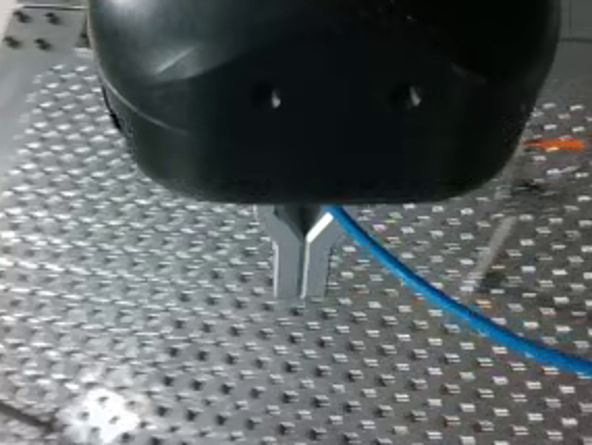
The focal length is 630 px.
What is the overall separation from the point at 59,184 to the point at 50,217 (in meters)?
0.030

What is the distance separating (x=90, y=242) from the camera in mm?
462

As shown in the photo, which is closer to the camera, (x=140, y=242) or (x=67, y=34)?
(x=140, y=242)

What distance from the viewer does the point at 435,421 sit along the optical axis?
15.59 inches

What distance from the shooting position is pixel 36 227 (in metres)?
0.469

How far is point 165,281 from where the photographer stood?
1.461 feet

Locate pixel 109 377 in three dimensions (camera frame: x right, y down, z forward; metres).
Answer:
(-0.126, 0.104, 0.415)

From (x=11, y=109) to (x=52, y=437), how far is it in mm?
277

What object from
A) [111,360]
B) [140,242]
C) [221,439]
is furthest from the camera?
[140,242]

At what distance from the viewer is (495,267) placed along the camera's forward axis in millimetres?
444

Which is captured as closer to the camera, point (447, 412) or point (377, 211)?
point (447, 412)

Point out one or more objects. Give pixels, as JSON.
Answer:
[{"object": "blue cable", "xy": [470, 319]}]

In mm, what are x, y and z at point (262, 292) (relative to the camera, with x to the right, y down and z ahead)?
(-23, 49, 442)

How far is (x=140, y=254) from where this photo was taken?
0.456 m

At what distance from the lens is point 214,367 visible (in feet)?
1.364

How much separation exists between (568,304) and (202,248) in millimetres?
250

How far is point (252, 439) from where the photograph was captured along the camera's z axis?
393 millimetres

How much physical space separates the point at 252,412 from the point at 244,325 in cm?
5.9
